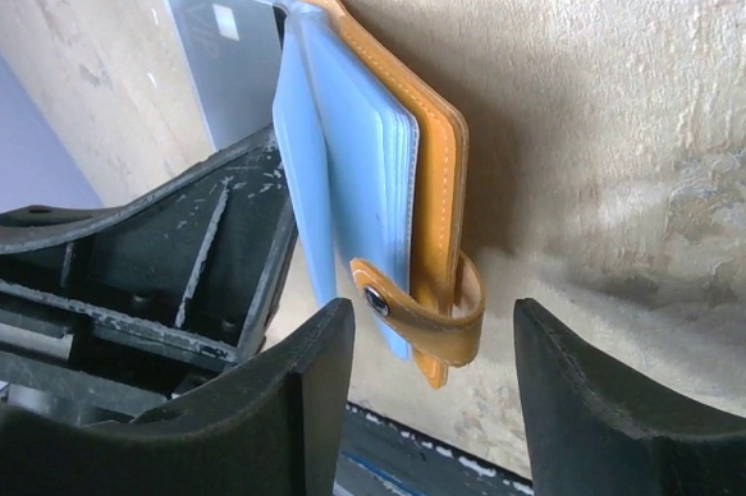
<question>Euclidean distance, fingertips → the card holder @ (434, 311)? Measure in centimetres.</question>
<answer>Estimated at 0.5 cm.</answer>
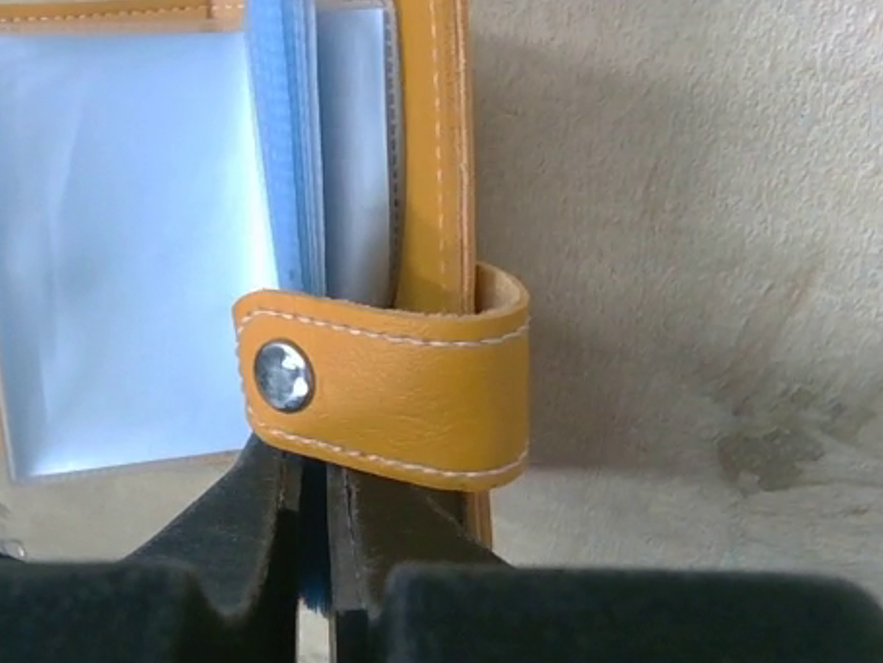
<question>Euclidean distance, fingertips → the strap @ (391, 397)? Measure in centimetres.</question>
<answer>Estimated at 5.4 cm.</answer>
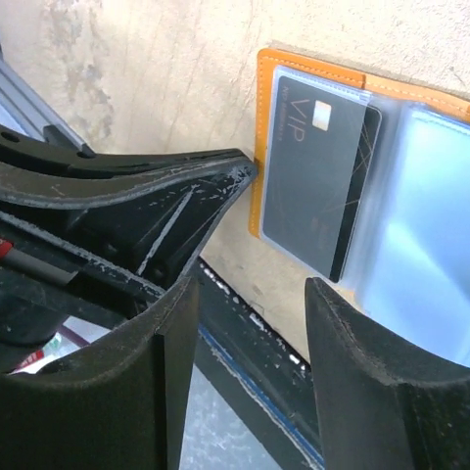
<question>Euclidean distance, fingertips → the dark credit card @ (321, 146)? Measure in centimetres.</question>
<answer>Estimated at 7.1 cm.</answer>
